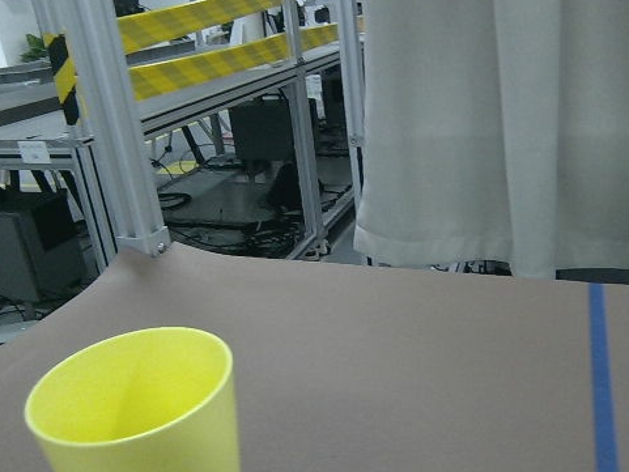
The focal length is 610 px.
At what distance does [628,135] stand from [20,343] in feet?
1.95

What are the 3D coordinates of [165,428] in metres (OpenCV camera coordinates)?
(-0.055, 0.072, 0.230)

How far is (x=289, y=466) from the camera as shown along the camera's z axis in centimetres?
32.5

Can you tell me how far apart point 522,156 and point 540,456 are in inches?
15.25

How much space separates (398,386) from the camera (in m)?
0.38

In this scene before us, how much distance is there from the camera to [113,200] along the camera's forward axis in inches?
23.52

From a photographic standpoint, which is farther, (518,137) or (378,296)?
(518,137)

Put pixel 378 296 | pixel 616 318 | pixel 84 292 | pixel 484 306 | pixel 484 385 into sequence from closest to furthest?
pixel 484 385 < pixel 616 318 < pixel 484 306 < pixel 378 296 < pixel 84 292

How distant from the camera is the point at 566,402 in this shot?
1.098 ft

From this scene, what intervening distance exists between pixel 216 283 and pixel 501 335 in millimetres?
262

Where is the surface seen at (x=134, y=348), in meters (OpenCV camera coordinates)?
(-0.083, 0.052, 0.285)

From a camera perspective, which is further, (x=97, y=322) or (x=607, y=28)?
(x=607, y=28)

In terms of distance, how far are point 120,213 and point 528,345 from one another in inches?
15.78

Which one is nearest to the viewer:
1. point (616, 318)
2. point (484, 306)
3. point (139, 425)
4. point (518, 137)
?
point (139, 425)

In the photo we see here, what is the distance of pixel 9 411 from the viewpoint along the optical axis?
0.42 meters

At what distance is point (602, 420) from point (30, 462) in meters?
0.33

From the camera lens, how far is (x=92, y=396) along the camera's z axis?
28.0 centimetres

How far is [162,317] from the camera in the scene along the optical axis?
1.651ft

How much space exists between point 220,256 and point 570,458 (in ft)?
1.28

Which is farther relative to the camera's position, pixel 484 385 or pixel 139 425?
pixel 484 385

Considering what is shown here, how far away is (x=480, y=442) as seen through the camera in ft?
1.04

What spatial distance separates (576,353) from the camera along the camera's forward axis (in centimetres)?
37.3

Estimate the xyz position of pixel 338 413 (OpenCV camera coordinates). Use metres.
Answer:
(0.014, 0.107, 0.364)
